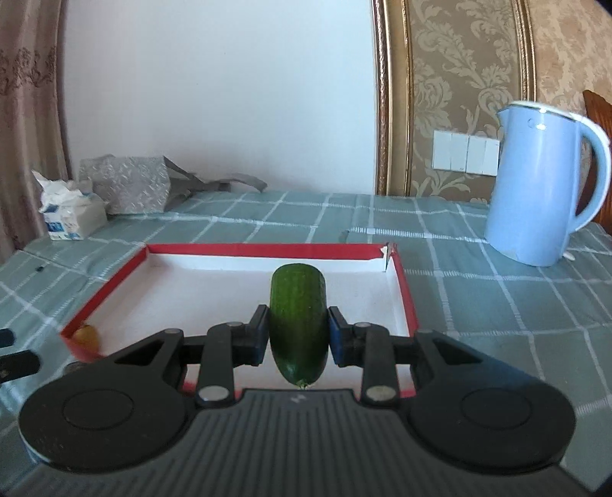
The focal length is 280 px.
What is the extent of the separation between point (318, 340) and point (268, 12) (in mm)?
812

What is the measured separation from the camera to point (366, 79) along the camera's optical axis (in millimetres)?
619

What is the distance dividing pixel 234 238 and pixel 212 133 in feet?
1.588

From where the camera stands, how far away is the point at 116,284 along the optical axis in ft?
0.946

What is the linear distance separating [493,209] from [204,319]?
43.7 cm

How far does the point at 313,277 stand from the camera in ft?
0.446

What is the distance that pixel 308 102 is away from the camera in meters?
0.680

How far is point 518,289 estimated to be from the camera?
275mm

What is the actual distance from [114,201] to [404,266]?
595mm

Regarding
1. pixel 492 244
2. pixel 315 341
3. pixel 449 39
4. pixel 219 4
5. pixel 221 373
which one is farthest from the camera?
pixel 219 4

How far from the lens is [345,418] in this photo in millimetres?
49

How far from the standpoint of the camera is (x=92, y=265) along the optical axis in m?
0.369

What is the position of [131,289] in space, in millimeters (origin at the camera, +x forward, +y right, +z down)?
(305, -204, 59)

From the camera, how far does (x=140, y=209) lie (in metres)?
0.538

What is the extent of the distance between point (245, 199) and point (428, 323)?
0.446m

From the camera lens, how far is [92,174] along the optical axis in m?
0.531

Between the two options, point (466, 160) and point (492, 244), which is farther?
point (466, 160)

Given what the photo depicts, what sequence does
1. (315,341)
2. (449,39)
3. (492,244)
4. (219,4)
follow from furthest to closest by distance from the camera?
(219,4) → (449,39) → (492,244) → (315,341)

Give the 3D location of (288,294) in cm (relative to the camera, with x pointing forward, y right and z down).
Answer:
(12.8, -0.4, 2.4)

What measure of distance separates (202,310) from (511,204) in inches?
17.17

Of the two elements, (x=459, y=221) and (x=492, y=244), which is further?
(x=459, y=221)

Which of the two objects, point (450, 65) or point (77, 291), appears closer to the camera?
point (77, 291)

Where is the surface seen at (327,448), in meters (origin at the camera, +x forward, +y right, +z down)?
(0.041, 0.005, 0.037)
